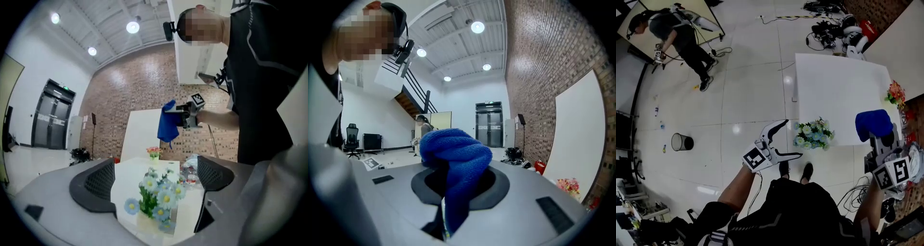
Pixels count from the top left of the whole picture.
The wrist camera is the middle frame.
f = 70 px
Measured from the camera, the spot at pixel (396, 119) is 311 centimetres away.
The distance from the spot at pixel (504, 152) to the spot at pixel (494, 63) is 617 centimetres.
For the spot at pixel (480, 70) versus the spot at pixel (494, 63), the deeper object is the spot at pixel (480, 70).
